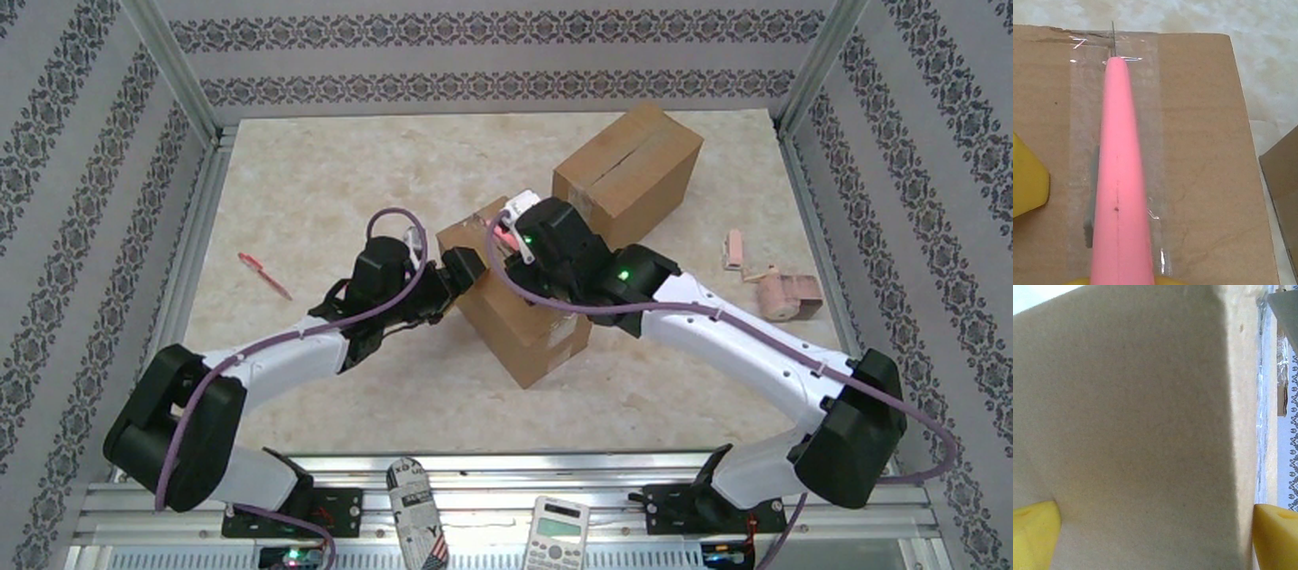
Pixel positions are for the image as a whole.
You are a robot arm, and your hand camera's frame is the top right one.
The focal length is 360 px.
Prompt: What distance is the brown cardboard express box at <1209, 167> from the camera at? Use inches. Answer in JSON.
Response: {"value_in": 6.6}

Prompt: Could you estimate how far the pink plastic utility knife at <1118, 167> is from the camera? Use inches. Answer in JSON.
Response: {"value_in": 3.7}

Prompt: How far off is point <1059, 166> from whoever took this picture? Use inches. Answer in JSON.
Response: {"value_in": 6.1}

